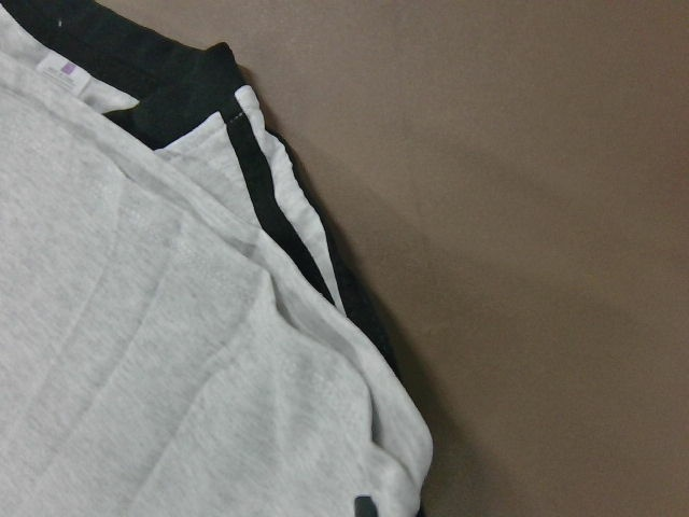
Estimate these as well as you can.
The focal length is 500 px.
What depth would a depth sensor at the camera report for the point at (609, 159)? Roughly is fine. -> Approx. 6 inches.
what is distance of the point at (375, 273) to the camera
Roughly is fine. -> Approx. 7 inches.
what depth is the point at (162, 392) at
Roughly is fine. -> Approx. 8 inches.
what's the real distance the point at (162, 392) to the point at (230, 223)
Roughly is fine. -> Approx. 3 inches.
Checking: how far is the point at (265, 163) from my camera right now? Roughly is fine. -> Approx. 8 inches.
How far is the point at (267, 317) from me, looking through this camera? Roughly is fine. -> Approx. 8 inches.
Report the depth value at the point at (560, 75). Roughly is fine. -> Approx. 7 inches.
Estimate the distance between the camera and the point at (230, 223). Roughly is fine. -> Approx. 8 inches.
